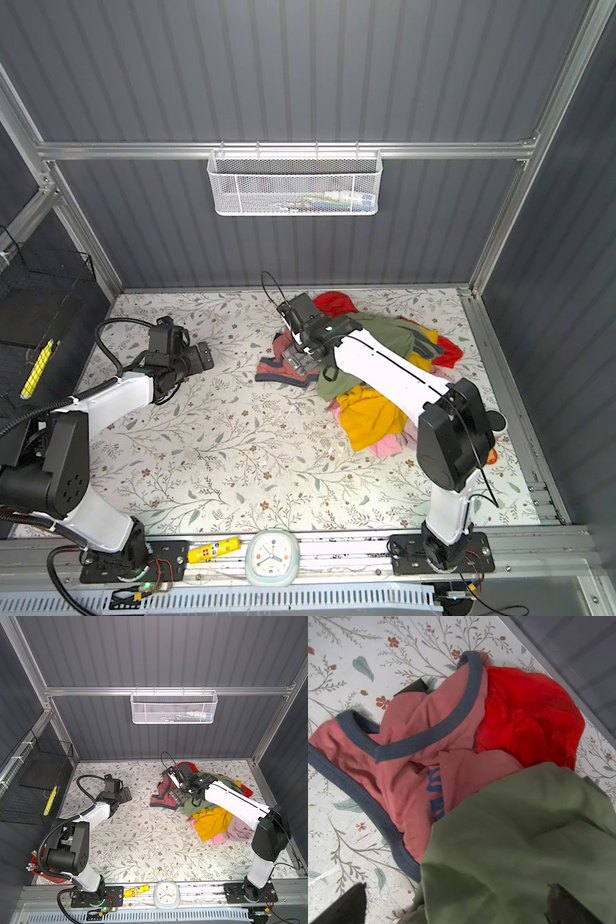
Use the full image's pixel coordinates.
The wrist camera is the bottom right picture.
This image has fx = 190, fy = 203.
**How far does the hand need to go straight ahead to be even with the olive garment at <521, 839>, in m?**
0.063 m

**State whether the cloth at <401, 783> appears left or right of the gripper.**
left

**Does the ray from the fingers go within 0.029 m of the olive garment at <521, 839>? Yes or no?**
no

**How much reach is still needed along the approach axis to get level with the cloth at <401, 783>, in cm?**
12.7 cm

